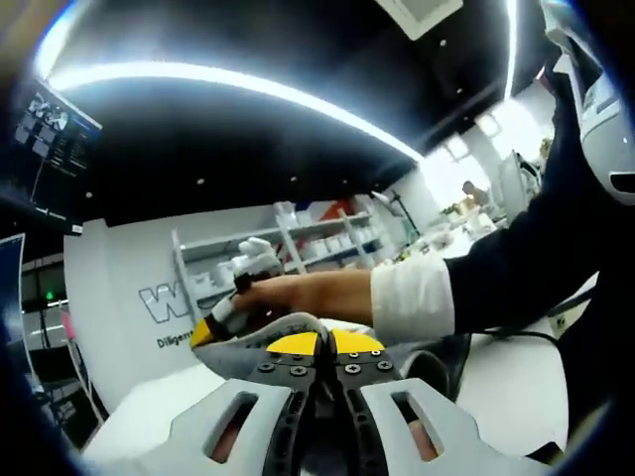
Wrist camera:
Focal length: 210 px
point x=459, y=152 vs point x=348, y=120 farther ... point x=459, y=152
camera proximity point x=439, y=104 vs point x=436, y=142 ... point x=439, y=104
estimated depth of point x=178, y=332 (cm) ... 193
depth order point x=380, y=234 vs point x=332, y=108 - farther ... point x=380, y=234
